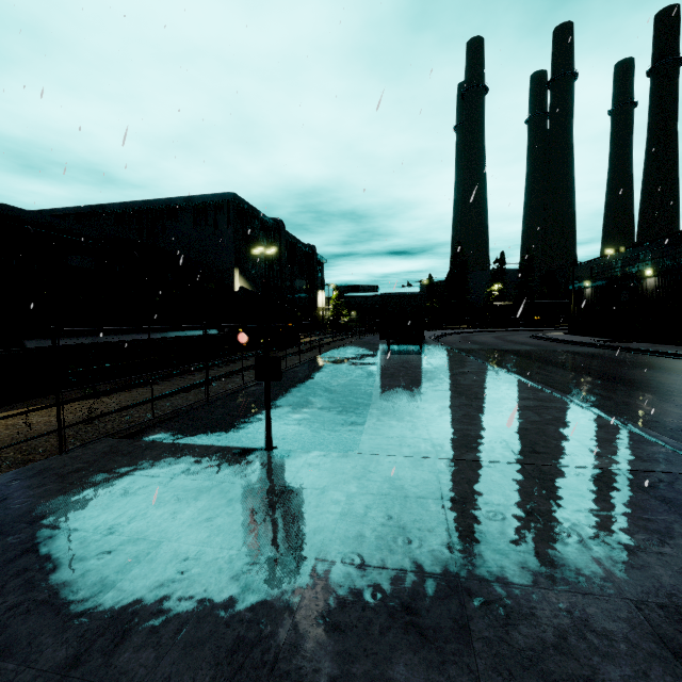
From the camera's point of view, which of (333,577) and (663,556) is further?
(663,556)

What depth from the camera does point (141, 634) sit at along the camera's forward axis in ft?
7.84

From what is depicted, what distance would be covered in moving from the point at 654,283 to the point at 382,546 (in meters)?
33.4

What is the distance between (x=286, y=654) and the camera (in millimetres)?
2229

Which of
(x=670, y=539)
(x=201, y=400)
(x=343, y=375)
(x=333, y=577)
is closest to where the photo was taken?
(x=333, y=577)

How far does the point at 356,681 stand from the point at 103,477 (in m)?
4.40

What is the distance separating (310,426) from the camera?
321 inches

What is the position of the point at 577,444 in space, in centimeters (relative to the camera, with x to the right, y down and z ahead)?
(399, 176, 576)

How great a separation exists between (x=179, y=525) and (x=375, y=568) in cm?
214

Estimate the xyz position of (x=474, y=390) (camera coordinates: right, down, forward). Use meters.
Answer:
(3.99, 1.48, 10.16)

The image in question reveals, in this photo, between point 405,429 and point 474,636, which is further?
point 405,429

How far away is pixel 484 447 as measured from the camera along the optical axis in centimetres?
573

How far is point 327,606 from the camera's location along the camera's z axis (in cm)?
260

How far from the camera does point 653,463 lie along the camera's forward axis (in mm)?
5012

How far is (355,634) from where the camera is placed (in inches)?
93.1

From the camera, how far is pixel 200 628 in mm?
2432

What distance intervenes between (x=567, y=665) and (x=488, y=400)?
7272 millimetres

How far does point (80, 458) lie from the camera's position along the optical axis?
5.50 metres

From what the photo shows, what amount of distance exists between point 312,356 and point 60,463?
1591cm

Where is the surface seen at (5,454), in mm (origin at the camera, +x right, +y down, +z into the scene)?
(-5386, 1824, 5480)

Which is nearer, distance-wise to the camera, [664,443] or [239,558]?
[239,558]

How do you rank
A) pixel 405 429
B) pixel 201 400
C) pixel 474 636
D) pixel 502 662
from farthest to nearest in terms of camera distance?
1. pixel 201 400
2. pixel 405 429
3. pixel 474 636
4. pixel 502 662

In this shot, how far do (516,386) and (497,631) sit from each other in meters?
9.45
